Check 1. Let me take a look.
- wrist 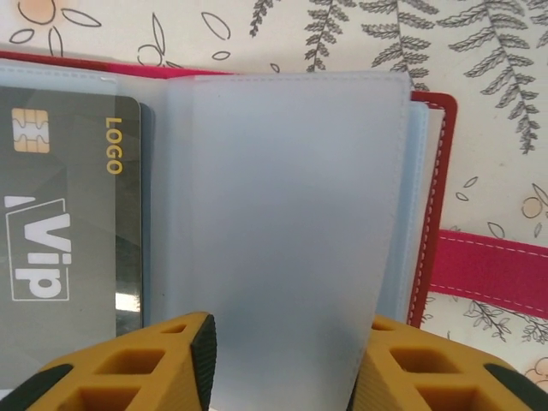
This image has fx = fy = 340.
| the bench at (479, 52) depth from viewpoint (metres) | 0.103 |
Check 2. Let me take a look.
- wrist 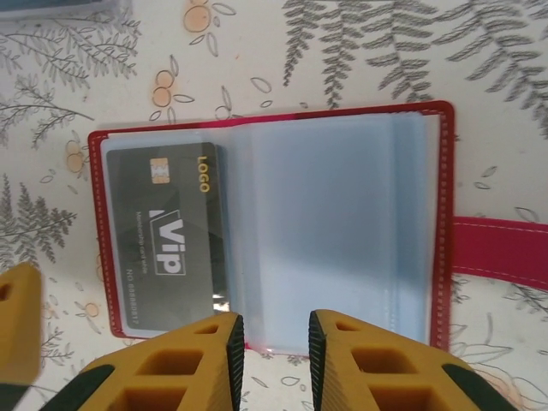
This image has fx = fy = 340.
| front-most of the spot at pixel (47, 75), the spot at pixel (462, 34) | spot at pixel (462, 34) |
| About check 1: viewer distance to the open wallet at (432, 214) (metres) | 0.109 |
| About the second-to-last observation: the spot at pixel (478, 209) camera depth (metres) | 0.112 |
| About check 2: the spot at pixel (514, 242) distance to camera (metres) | 0.121 |
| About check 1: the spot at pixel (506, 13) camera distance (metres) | 0.102 |
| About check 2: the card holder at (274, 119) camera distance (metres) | 0.140 |
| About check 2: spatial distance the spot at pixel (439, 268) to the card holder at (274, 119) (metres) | 0.088 |
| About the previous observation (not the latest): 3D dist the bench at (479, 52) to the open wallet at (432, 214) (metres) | 0.052 |
